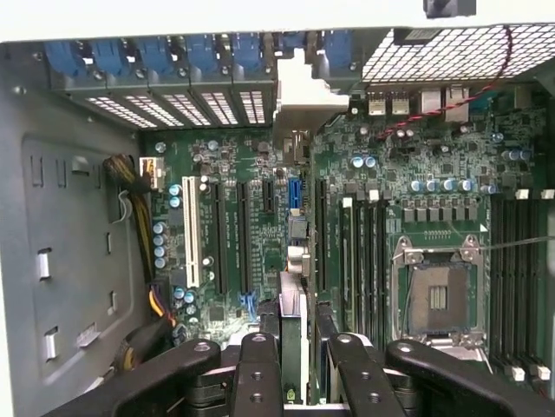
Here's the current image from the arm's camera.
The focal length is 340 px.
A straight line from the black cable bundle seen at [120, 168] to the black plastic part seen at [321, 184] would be 14.3 cm long.
